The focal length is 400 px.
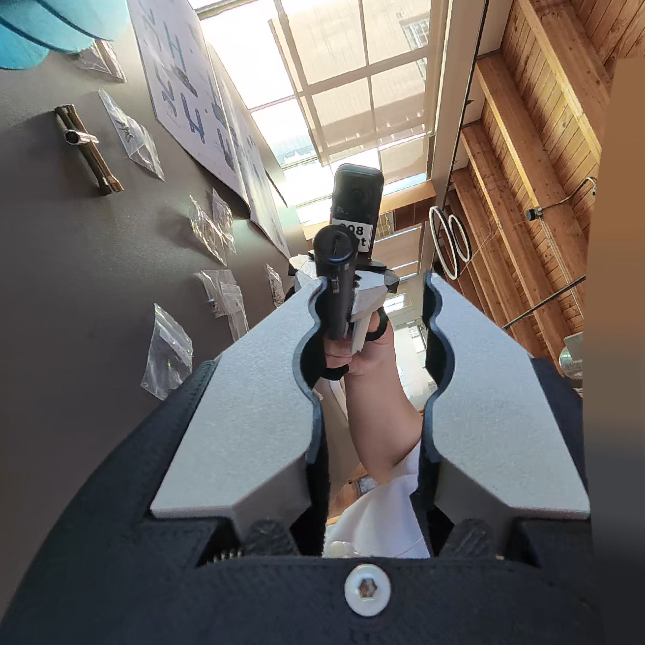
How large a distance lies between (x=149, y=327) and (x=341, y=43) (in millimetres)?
4868

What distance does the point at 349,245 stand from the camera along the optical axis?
0.496 ft

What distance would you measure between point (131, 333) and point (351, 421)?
308 millimetres

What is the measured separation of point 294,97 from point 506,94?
2.425 m

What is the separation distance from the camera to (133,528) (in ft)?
0.218

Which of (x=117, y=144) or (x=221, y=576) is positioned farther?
(x=117, y=144)

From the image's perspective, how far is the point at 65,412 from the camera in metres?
0.169

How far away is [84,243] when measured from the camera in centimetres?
21.3

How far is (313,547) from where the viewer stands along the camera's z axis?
0.244m

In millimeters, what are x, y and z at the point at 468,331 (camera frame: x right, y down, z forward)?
(39, 2, 98)

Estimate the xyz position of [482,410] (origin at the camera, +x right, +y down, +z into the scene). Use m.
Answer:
(0.033, 0.018, 0.077)

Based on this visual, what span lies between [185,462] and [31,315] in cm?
12.9

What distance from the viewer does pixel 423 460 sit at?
7.4cm

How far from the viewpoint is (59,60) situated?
0.245 metres

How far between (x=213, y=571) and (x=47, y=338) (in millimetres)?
150

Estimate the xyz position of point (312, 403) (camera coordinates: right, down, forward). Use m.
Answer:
(-0.001, 0.017, 0.084)

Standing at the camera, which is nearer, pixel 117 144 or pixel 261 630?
pixel 261 630

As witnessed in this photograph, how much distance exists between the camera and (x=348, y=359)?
357mm

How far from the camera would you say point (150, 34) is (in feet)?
1.325

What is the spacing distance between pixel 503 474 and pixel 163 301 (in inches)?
9.47
